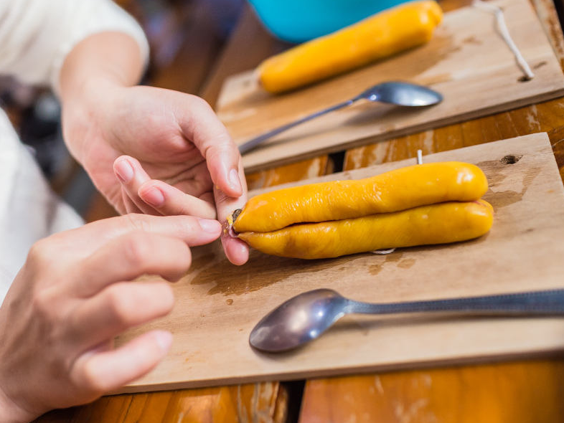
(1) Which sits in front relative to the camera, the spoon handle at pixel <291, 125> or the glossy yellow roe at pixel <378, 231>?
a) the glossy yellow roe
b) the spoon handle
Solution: a
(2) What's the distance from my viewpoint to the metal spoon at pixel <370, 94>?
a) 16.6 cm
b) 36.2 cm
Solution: b
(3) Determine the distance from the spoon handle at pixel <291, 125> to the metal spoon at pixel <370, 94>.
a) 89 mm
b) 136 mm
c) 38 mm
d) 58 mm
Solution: d
